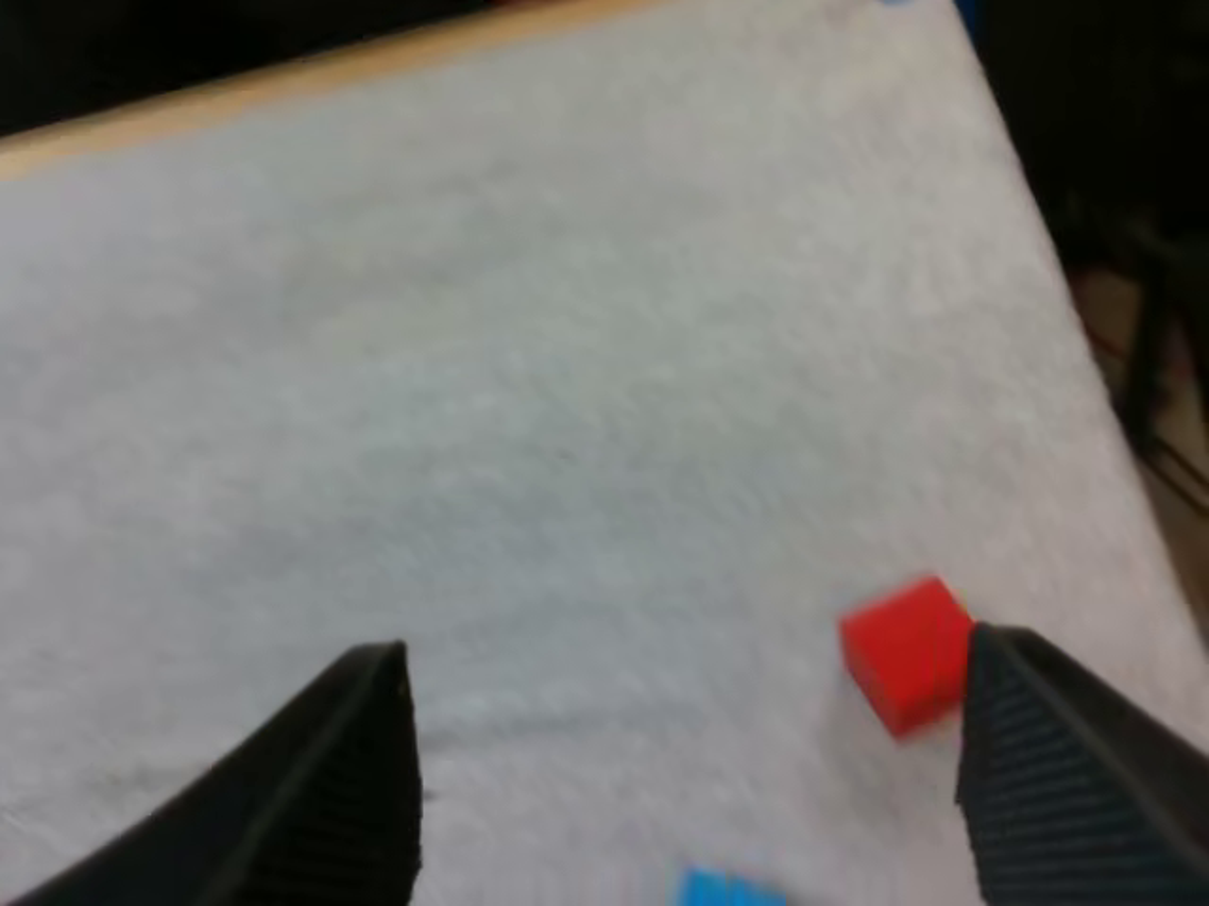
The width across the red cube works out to 4.7 cm.
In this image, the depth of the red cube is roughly 39.7 cm.
